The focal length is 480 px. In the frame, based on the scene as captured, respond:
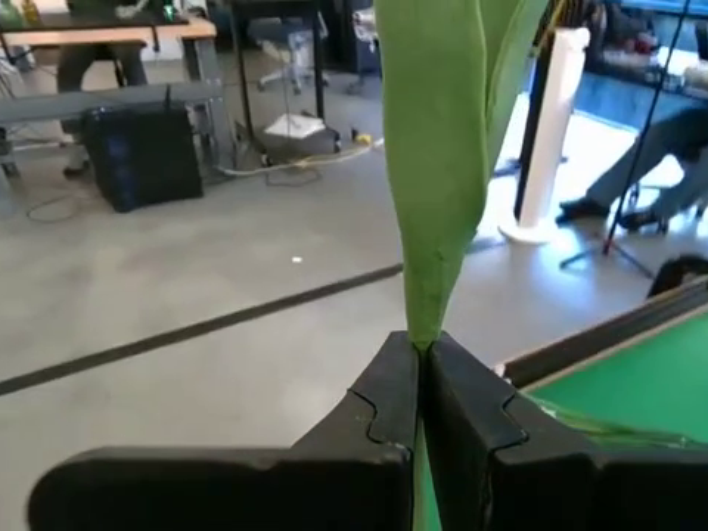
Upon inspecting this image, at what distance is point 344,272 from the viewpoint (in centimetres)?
217.6

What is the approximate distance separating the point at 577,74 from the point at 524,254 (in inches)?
33.71

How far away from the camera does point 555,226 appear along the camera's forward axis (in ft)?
8.512

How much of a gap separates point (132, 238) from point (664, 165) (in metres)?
2.890

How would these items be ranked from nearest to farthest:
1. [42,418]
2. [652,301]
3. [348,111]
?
[652,301] → [42,418] → [348,111]

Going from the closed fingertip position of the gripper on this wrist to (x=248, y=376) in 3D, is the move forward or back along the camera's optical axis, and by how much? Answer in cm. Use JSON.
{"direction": "forward", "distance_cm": 152.5}

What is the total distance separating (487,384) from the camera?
0.246 feet

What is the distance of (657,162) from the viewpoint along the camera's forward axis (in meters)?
2.380

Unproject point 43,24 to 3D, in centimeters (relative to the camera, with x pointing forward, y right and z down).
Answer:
(233.7, -147.4, -114.7)

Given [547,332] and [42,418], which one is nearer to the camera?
[42,418]

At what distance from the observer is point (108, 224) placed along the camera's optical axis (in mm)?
2536

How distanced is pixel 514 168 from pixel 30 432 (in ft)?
9.422

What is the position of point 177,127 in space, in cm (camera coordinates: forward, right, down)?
(263.0, -94.9, -74.5)

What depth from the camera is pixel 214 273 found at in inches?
85.03

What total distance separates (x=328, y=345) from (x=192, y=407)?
0.505 m

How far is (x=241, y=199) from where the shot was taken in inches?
109.47

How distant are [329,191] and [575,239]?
1416mm

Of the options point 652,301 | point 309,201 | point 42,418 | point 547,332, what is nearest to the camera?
point 652,301

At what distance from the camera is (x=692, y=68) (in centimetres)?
194.4

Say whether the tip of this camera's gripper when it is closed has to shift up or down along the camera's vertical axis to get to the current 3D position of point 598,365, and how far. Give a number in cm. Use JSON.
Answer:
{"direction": "down", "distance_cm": 7.8}

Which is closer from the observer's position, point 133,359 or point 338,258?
point 133,359

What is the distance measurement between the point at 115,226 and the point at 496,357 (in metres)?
1.995

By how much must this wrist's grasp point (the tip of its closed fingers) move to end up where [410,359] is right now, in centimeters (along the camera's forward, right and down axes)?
(-2.2, -0.5, -0.3)

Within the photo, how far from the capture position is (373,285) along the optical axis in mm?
2089

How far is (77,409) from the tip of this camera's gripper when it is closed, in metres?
1.716

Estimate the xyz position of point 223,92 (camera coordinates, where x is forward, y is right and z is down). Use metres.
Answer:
(2.853, -0.765, -1.020)

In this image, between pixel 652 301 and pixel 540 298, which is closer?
pixel 652 301
